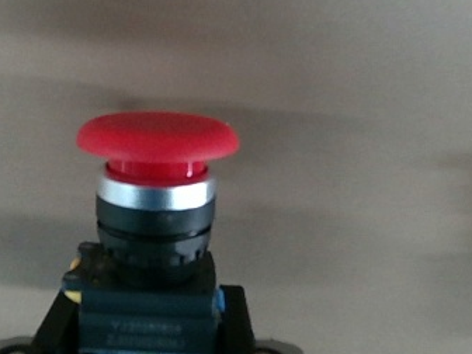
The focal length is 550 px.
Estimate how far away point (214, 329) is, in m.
0.125
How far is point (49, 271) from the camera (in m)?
0.187
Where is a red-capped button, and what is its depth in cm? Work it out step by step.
Location: (149, 146)
Opposite edges: (80, 148), (236, 148)
Size in pixels = 236 - 80 = 156 px
True size ≈ 3.7 cm
Depth = focal length * true size / size in pixels = 550 * 3.7 / 156 = 13.0 cm
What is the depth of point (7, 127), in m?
0.164
